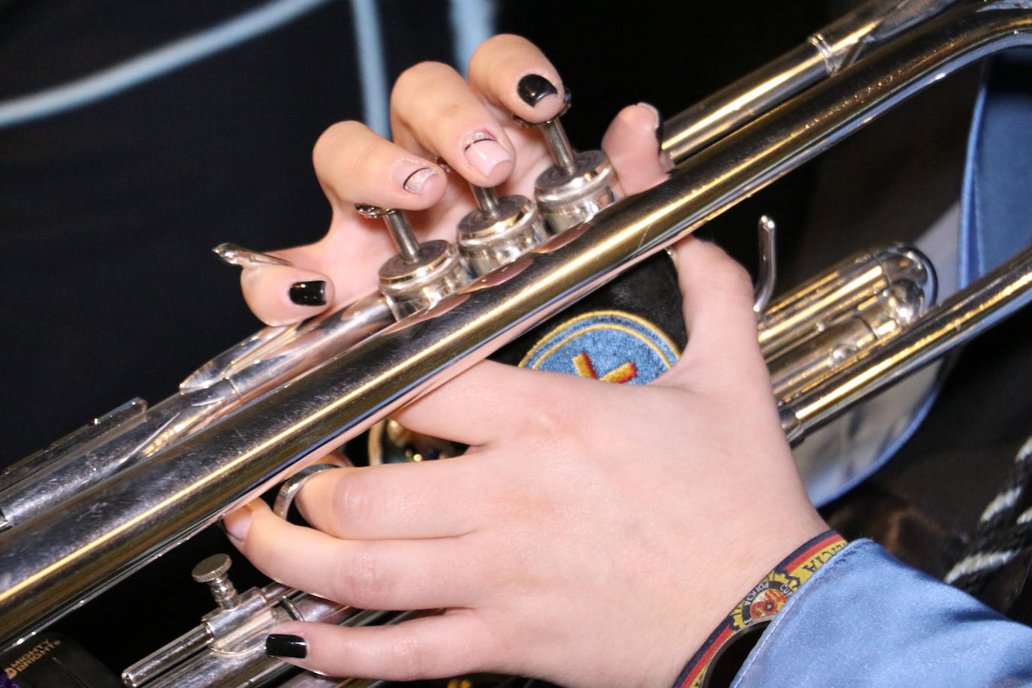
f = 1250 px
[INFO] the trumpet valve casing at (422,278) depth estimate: 13.5 inches.
